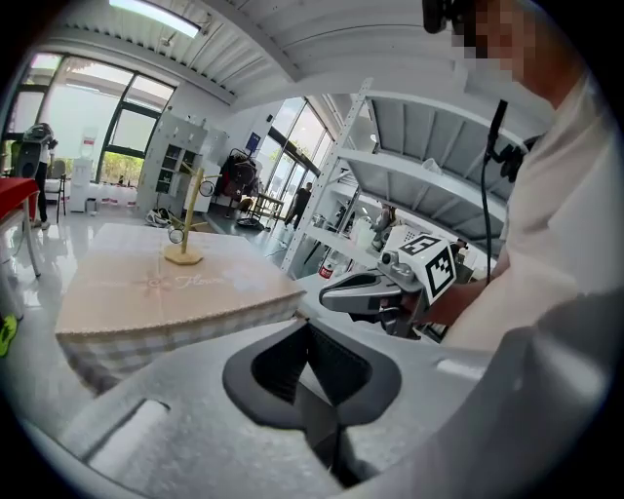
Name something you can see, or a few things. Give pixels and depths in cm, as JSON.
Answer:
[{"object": "mug tree", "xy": [186, 225], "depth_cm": 44.5}]

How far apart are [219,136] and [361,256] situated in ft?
11.66

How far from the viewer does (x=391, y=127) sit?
77.0cm

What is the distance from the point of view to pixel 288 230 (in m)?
4.08

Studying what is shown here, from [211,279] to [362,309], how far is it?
0.49m

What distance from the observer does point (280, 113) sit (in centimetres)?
341.9

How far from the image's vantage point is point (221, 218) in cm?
287.5

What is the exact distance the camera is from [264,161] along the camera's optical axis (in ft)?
12.91

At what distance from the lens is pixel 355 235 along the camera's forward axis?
2.585 feet

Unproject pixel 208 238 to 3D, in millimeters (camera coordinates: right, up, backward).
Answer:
(-551, 48, -709)

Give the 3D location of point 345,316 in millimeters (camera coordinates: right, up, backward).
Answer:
(196, -375, -742)

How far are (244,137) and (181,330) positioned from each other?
13.708ft

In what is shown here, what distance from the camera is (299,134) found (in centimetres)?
435.2

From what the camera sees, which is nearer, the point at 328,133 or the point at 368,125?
the point at 368,125

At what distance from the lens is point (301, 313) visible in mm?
737

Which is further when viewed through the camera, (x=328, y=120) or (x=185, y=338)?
(x=328, y=120)

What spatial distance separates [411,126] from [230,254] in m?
1.32

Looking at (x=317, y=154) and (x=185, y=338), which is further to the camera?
(x=317, y=154)
